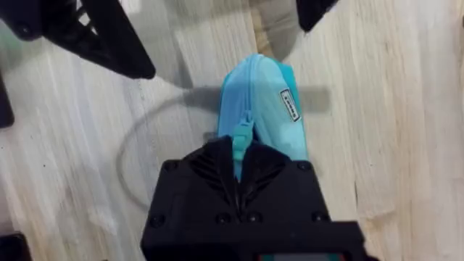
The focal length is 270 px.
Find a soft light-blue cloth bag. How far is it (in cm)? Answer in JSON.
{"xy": [262, 109], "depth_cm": 22.4}
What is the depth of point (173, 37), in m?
0.29
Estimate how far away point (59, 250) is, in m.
0.33
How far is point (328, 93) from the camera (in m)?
0.31
